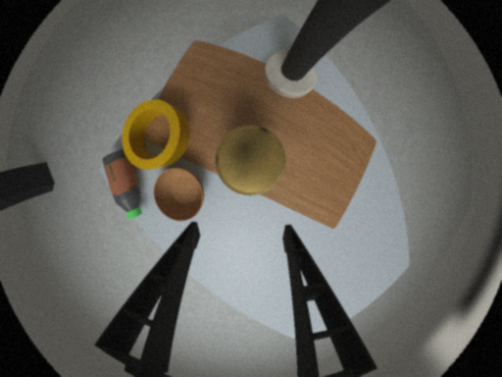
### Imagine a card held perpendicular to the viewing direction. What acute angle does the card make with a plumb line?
77 degrees

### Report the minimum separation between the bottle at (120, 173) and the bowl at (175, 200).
40 millimetres

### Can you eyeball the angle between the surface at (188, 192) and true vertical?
90 degrees

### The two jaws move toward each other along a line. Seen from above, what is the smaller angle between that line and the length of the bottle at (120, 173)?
73 degrees

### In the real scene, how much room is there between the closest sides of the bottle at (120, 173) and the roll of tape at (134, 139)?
13 millimetres

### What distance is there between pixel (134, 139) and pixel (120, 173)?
59 millimetres

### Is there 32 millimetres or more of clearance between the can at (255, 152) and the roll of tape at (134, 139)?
Yes

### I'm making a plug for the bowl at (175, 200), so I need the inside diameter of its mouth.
81 millimetres

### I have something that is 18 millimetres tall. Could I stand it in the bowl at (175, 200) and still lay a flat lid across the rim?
Yes

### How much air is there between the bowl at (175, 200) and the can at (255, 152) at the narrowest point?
45 millimetres

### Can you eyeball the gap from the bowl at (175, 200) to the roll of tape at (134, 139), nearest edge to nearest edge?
9 millimetres

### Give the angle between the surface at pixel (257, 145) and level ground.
0 degrees

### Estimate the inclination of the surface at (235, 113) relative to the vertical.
90 degrees

